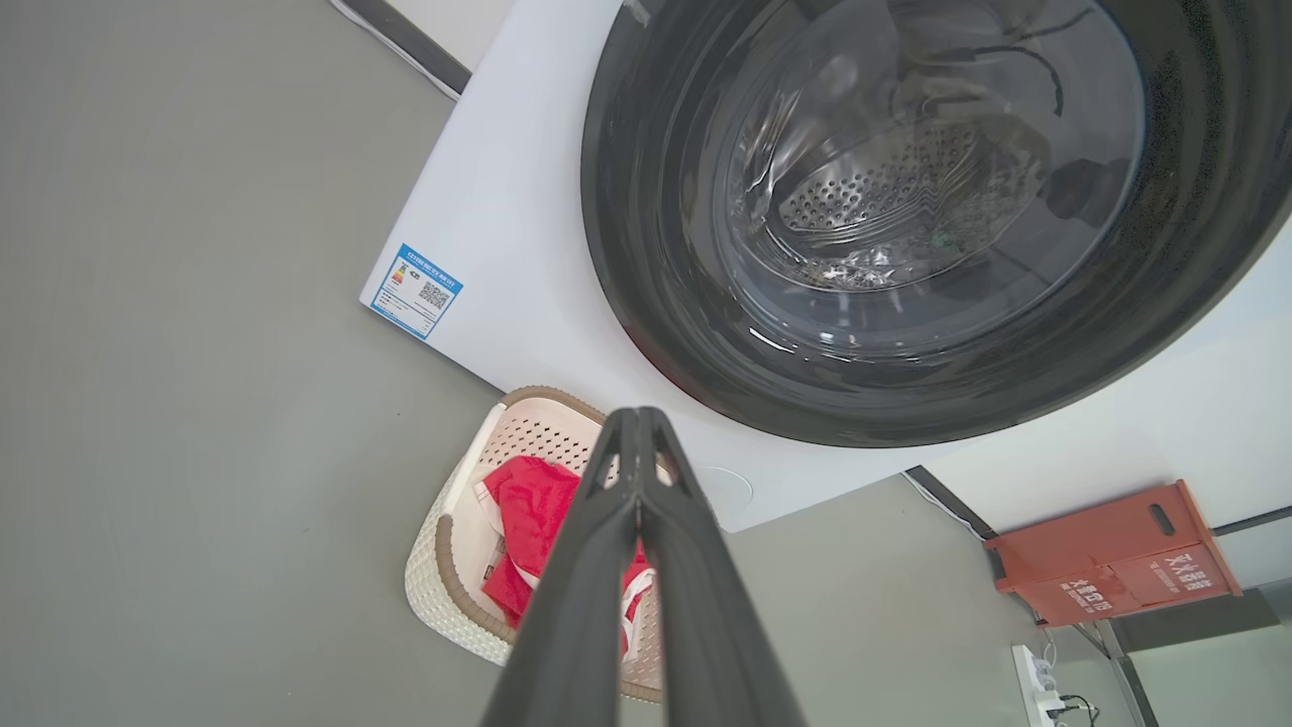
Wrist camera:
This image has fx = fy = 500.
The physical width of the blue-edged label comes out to 6.9 centimeters.
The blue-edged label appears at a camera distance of 52.3 centimeters.
